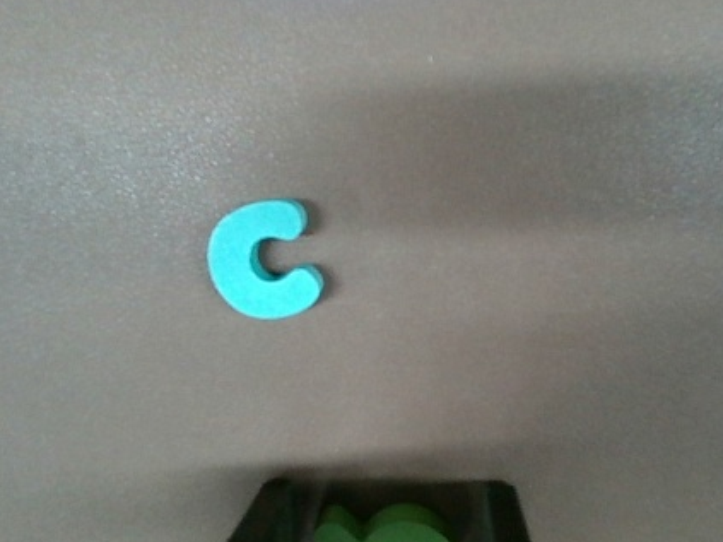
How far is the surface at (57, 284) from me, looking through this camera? ~153 millimeters
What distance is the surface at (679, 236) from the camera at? ~140 millimeters
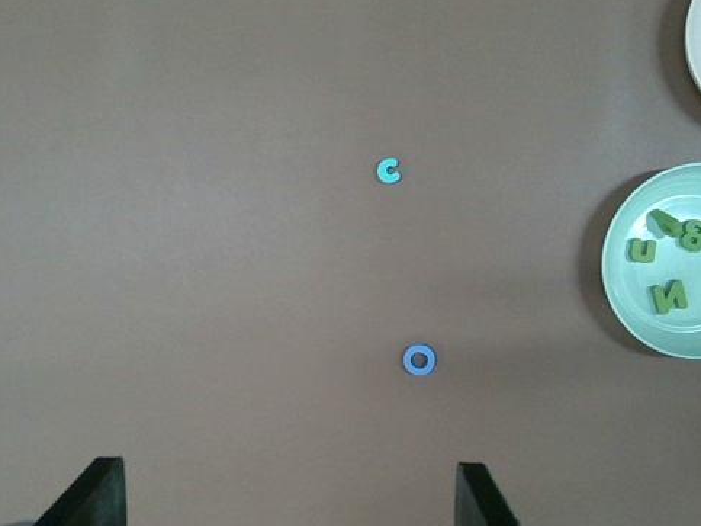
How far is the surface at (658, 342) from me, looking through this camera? ~591 millimeters
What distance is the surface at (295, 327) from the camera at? ~602 millimeters
